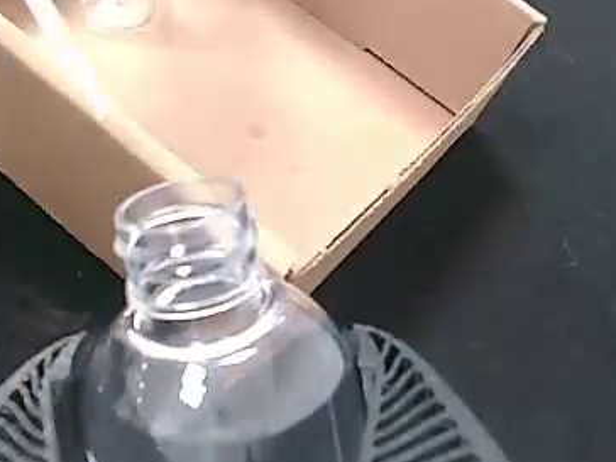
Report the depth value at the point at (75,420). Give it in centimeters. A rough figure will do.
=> Maybe 11 cm.
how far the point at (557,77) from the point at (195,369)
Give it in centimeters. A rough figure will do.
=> I get 27 cm.
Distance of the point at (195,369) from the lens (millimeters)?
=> Roughly 102 mm from the viewpoint.
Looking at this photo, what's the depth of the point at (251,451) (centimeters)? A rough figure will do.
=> I'd say 10 cm.
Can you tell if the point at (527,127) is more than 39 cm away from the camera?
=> nope
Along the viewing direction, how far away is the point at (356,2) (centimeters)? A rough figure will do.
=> It's 30 cm away.
